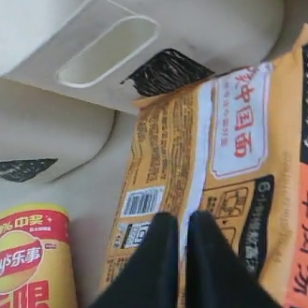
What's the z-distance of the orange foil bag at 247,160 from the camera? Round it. Its depth is about 21 cm.
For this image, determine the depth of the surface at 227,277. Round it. 9 cm, roughly.
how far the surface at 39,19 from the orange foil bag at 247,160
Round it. Around 23 cm, point to point.
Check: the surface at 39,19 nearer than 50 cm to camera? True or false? true
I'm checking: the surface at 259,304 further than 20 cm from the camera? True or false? false
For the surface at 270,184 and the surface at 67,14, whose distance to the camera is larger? It would be the surface at 67,14.
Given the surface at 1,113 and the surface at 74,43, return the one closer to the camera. The surface at 74,43 is closer.
